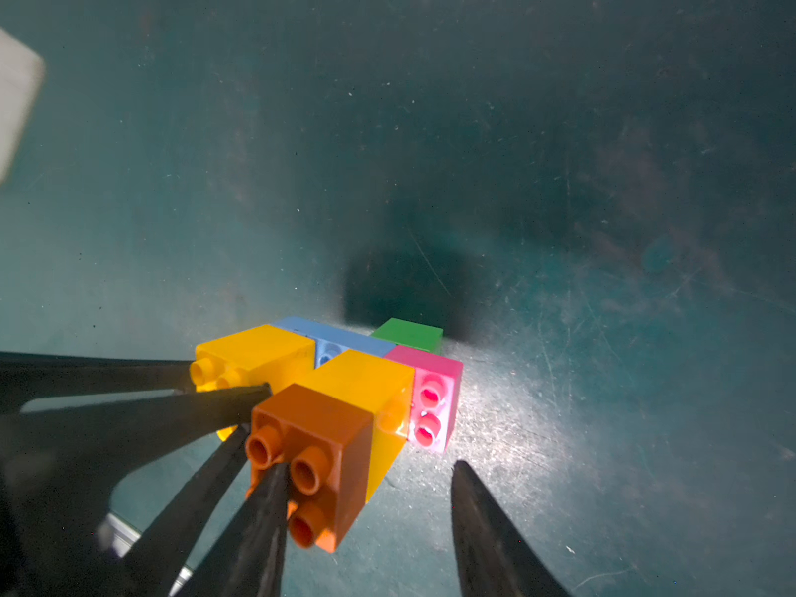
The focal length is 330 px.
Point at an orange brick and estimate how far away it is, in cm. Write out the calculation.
Location: (312, 432)
Edges: (248, 457), (367, 478)
Size in pixels = √((367 − 248)² + (478 − 457)²) = 121 px
Physical size ≈ 3.4 cm
Distance = focal length × physical size / size in pixels = 330 × 3.4 / 121 = 9.3 cm
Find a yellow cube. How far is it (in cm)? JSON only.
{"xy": [372, 382], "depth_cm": 11.4}
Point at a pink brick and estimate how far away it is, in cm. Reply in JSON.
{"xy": [439, 371], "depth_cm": 12.5}
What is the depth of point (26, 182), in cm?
31.4
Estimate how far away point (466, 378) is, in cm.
18.9
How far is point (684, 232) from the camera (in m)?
0.146
